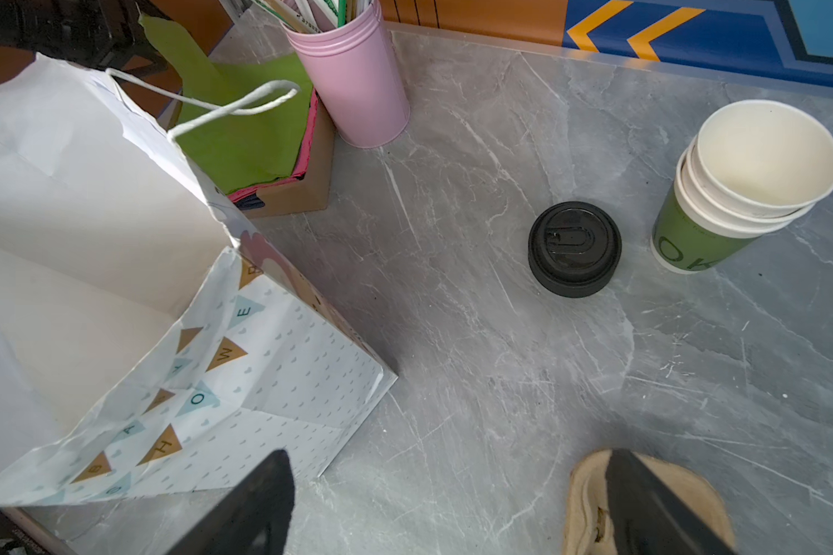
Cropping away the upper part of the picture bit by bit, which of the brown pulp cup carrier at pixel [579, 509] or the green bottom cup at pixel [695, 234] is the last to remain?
the brown pulp cup carrier
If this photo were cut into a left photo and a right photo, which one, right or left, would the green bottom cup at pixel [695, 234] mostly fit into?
right
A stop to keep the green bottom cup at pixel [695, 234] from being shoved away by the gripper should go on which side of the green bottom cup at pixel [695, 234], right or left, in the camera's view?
right
